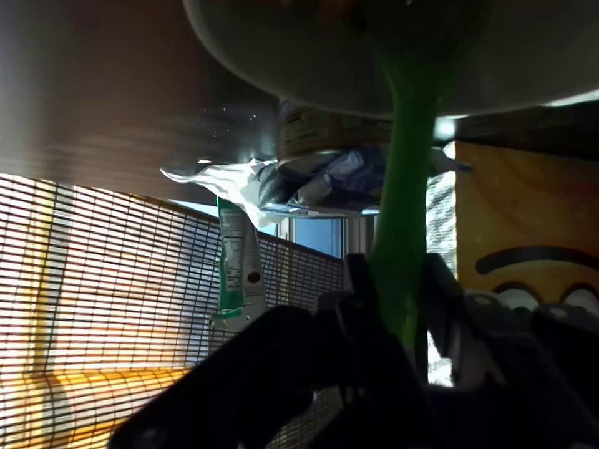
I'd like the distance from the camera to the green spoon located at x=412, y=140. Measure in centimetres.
The camera is 15 centimetres from the green spoon located at x=412, y=140.
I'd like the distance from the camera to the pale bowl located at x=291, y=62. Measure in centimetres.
The camera is 13 centimetres from the pale bowl located at x=291, y=62.
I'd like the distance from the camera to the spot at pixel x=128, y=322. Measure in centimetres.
The camera is 125 centimetres from the spot at pixel x=128, y=322.
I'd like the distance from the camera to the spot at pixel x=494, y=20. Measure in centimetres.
The camera is 14 centimetres from the spot at pixel x=494, y=20.
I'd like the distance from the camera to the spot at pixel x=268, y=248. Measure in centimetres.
The camera is 171 centimetres from the spot at pixel x=268, y=248.
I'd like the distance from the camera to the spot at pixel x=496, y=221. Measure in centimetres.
The camera is 40 centimetres from the spot at pixel x=496, y=221.
